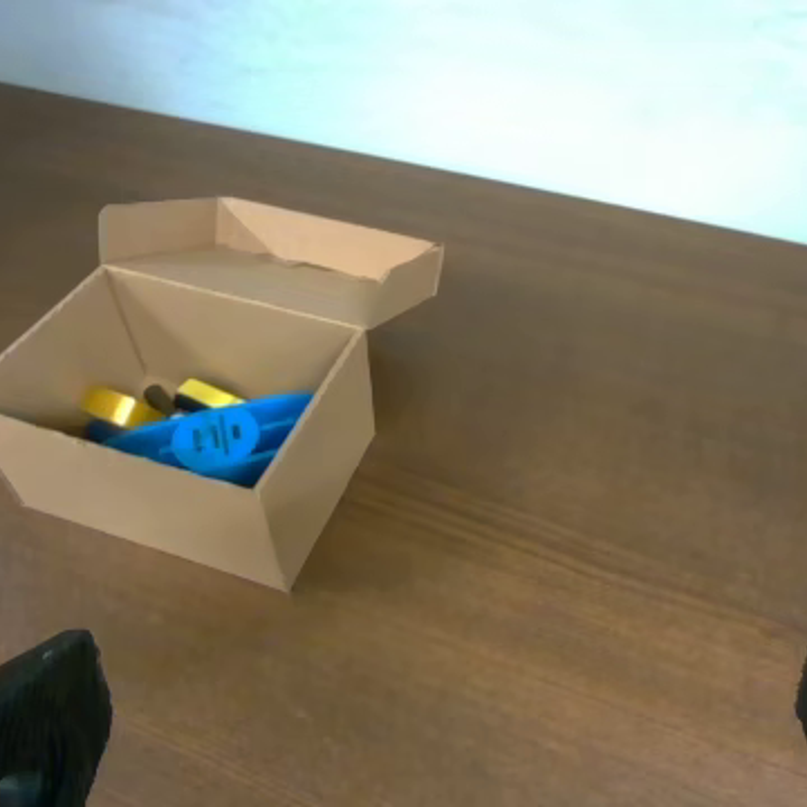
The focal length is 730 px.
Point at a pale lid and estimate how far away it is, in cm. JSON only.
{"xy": [348, 272], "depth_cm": 57.6}
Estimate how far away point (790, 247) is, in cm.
68.9
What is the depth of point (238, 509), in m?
0.390
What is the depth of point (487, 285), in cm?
63.9
